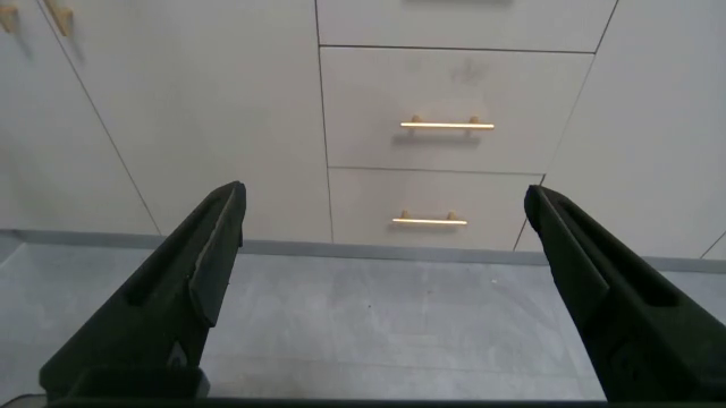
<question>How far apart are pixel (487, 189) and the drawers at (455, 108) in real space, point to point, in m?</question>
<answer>About 0.202 m</answer>
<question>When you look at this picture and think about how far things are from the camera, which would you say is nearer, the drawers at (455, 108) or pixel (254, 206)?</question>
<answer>The drawers at (455, 108)</answer>
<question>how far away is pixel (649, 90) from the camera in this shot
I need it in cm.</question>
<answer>About 58.1 cm</answer>
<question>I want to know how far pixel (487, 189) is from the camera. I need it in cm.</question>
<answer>About 73.8 cm</answer>
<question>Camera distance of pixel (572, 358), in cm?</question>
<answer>About 68.3 cm</answer>
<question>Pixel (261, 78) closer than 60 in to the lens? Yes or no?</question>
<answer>Yes</answer>
